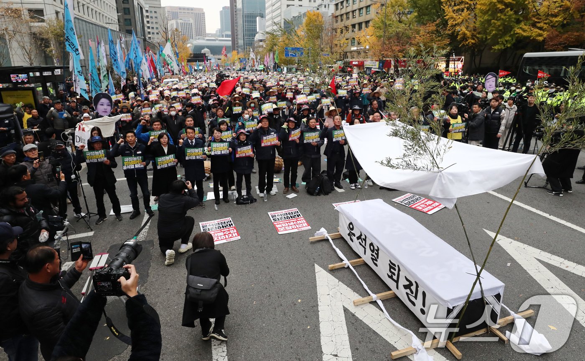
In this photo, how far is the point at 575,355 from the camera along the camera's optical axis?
421cm

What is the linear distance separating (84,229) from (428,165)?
25.1ft

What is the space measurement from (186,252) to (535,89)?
254 inches

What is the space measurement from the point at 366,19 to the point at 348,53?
836cm

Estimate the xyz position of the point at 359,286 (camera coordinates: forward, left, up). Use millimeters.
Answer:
(5691, -1127, -1776)

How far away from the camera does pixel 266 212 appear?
872cm

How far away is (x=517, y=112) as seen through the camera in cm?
1212

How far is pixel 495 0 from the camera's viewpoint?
35156mm

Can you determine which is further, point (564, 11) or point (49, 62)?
point (49, 62)

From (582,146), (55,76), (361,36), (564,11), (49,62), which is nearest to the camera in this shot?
(582,146)

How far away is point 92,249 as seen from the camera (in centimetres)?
709

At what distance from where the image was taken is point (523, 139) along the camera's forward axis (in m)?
13.1

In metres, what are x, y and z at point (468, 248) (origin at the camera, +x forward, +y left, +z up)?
(6.86, -3.57, -1.37)

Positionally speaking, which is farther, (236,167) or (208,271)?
(236,167)

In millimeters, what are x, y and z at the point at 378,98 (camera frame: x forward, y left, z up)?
(16812, -4282, 4043)

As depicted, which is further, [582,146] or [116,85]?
[116,85]

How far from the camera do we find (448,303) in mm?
4219

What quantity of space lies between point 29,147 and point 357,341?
7217 millimetres

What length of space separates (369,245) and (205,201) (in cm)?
517

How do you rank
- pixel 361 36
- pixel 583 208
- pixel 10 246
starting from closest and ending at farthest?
pixel 10 246 → pixel 583 208 → pixel 361 36

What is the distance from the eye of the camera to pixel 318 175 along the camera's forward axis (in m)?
9.80

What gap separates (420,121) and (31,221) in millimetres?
6229

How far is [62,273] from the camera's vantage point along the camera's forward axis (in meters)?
4.15
